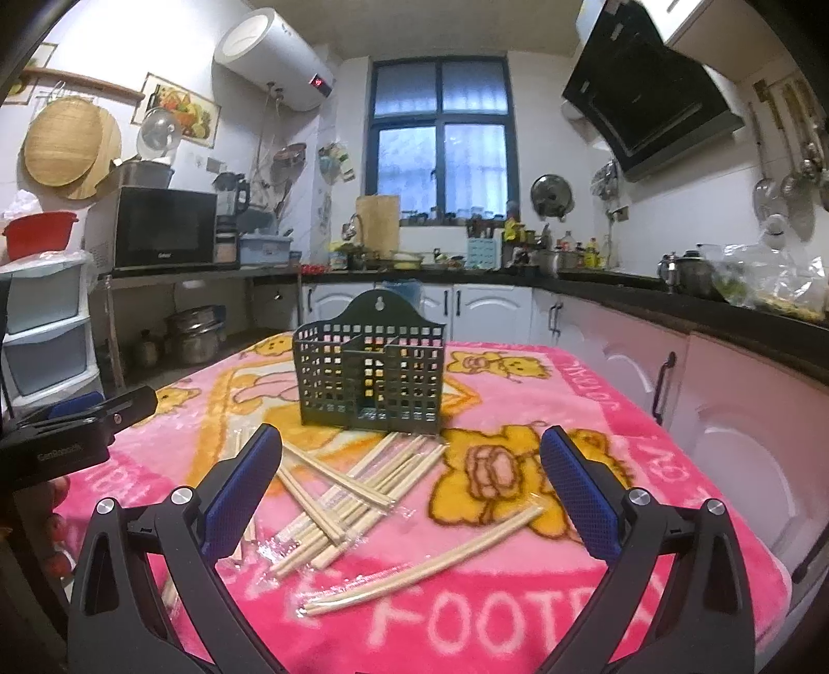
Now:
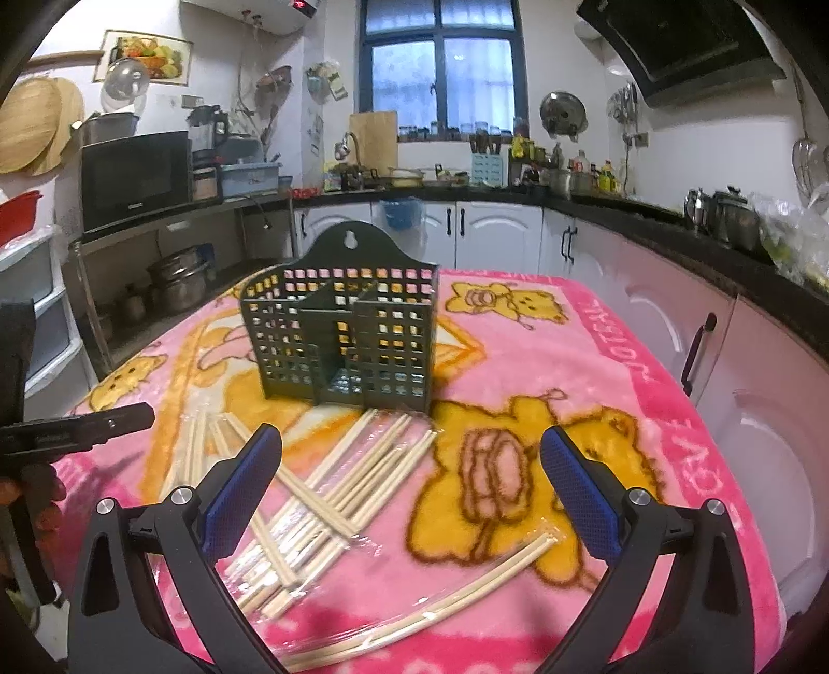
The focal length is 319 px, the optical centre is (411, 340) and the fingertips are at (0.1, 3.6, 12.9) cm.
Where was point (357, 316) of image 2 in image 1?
[388, 356]
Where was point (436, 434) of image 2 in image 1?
[445, 447]
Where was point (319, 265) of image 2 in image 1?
[353, 322]
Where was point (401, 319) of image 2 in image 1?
[421, 361]
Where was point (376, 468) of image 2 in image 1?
[401, 467]
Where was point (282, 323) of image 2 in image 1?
[326, 361]
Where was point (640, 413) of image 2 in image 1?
[610, 432]
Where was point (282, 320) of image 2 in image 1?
[326, 359]
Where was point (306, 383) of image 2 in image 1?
[340, 411]
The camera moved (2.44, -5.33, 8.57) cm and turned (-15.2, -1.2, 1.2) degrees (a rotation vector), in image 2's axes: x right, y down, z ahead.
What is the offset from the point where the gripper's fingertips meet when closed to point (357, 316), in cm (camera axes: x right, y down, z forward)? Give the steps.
Same point in image 1: (388, 356)
Lens distortion: small
Without the rotation = (388, 356) rotated by (15.2, 1.2, -1.2) degrees = (394, 271)
Disparity in y = 271 - 316 = -45 px
Pixels from centre = 271 - 340 = -69 px
Depth = (focal length * move down - pixels from centre * move ahead) / disparity = (319 * (-5.33) - (-69) * 8.57) / (-45) = (-1700.27 - (-591.33)) / (-45) = -1108.94 / (-45) = 24.6 cm
Right of the camera = (x - centre x) * depth / focal length = (357 - 411) * 24.6 / 319 = -4.2 cm
Down from the camera = (y - centre y) * depth / focal length = (316 - 340) * 24.6 / 319 = -1.9 cm
Offset = (right, down, depth) - fingertips = (-4.2, -1.9, 24.6) - (0.1, 3.6, 12.9) = (-4.3, -5.5, 11.7) cm
Between the fingers? no
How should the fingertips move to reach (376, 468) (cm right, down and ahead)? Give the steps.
Same point in image 1: (401, 467)
Lens distortion: small
Without the rotation = (401, 467) rotated by (15.2, 1.2, -1.2) degrees = (410, 376)
Disparity in y = 376 - 468 = -92 px
Pixels from centre = 376 - 340 = 36 px
Depth = (focal length * move down - pixels from centre * move ahead) / disparity = (319 * (-5.33) - 36 * 8.57) / (-92) = (-1700.27 - 308.52) / (-92) = -2008.79 / (-92) = 21.8 cm
Right of the camera ~ -2.5 cm
Down from the camera ~ 9.3 cm
Offset = (right, down, depth) - fingertips = (-2.5, 9.3, 21.8) - (0.1, 3.6, 12.9) = (-2.6, 5.7, 8.9) cm
Between the fingers? no
